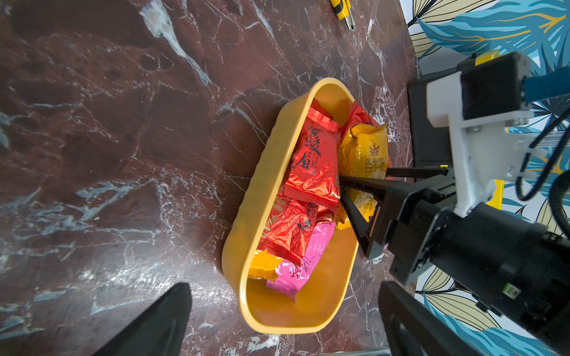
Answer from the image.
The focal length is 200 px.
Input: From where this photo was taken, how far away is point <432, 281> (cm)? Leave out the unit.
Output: 70.1
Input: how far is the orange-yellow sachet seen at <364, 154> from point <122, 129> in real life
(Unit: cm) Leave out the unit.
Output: 21.1
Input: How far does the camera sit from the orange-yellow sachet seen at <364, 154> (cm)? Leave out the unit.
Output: 20.2
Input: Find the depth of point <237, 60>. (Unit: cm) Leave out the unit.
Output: 20.9
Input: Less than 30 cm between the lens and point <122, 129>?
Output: yep
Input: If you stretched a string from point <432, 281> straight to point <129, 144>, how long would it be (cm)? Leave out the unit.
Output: 92.0
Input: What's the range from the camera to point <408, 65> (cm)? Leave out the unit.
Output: 52.2
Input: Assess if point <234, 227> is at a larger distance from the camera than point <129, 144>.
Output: yep
